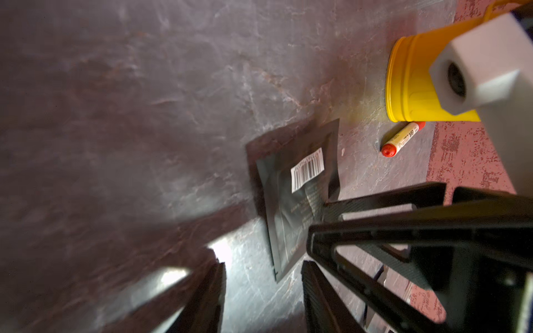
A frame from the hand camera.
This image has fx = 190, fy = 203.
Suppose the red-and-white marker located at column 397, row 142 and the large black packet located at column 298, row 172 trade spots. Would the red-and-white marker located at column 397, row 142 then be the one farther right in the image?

no

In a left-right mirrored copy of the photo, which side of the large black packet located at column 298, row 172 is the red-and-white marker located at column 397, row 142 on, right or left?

left

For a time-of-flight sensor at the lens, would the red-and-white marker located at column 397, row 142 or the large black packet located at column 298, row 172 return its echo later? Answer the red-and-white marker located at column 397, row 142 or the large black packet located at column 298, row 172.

the red-and-white marker

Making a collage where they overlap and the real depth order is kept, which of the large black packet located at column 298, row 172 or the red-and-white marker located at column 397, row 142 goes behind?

the red-and-white marker

